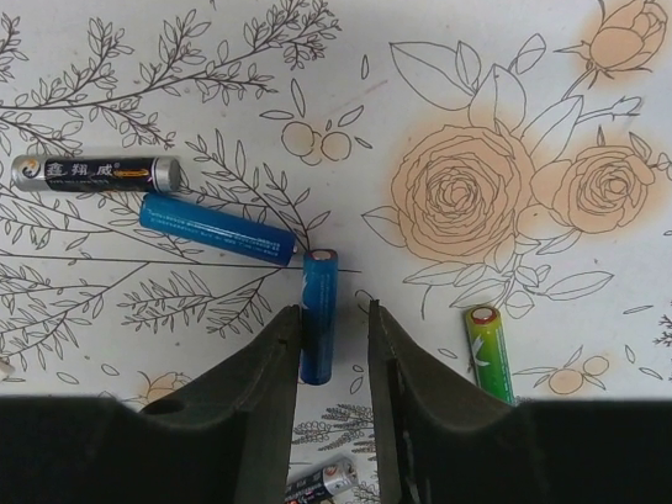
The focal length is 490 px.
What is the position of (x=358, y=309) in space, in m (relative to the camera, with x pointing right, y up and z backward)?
(0.007, -0.018, -0.153)

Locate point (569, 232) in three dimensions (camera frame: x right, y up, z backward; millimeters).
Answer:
(69, 6, -142)

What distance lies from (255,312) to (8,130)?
8.6 centimetres

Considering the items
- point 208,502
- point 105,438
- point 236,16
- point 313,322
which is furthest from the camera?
point 313,322

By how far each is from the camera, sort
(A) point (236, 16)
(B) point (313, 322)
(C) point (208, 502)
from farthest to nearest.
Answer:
(B) point (313, 322) → (A) point (236, 16) → (C) point (208, 502)

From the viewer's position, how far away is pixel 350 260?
0.480 feet

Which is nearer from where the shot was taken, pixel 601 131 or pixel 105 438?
pixel 105 438

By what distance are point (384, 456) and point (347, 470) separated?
0.274 feet

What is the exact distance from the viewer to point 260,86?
0.127 metres

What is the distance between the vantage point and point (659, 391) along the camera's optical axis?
0.164m

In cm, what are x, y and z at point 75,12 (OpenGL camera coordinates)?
(-6.5, 6.0, -12.1)

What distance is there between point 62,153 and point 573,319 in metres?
0.161

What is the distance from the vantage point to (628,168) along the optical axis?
135mm

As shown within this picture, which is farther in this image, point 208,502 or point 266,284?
point 266,284

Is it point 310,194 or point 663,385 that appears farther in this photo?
point 663,385

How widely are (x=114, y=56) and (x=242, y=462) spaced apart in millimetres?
110

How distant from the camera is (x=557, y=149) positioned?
0.133m

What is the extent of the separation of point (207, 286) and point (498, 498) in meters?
0.122

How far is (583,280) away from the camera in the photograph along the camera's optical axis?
0.148 meters

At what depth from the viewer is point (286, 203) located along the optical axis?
14.0cm

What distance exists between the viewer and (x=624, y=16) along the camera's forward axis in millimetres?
120

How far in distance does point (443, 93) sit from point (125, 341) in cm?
12.4

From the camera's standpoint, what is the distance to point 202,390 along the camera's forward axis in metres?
0.084
